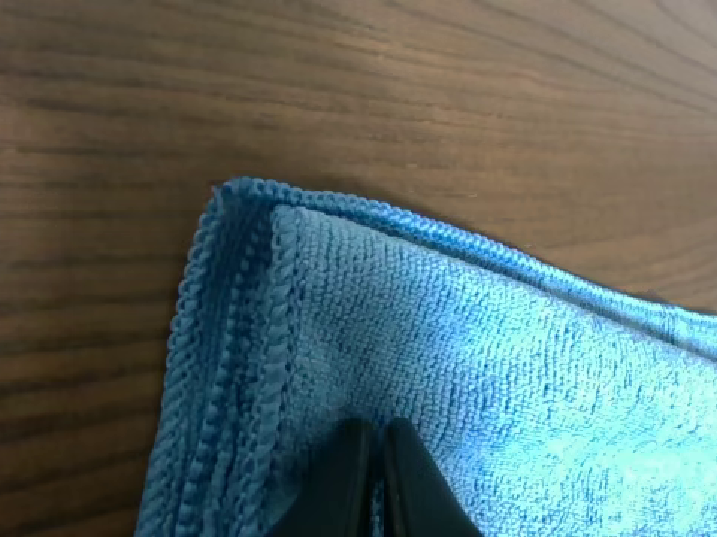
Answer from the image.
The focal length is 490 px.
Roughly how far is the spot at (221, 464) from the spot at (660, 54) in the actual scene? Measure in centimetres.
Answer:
about 25.8 centimetres
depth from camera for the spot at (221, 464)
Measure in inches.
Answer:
about 3.3 inches
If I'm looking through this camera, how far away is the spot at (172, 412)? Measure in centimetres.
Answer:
about 8.3 centimetres
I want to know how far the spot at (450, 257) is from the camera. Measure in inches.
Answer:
about 4.9 inches
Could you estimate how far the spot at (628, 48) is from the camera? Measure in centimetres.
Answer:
about 20.7 centimetres
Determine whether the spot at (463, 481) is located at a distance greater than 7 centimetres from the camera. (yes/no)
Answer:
yes
